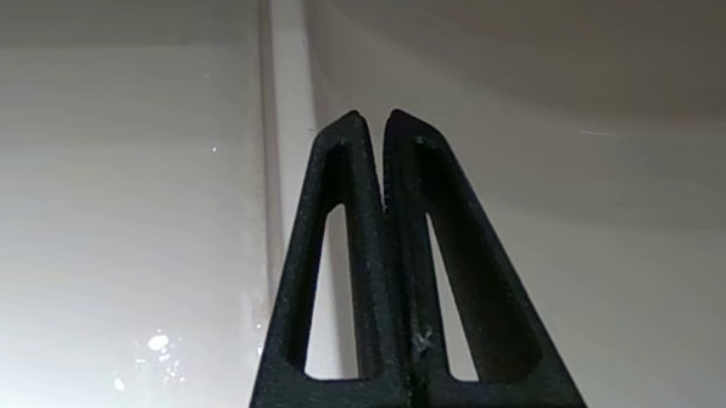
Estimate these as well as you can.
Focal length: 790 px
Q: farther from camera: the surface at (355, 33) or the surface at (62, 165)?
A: the surface at (355, 33)
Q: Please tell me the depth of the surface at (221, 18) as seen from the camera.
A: roughly 450 mm
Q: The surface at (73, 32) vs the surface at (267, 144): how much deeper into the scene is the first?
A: roughly 79 mm
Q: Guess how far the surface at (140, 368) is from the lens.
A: roughly 300 mm
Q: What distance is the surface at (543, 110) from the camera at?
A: roughly 484 mm
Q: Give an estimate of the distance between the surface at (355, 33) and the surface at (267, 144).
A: roughly 117 mm
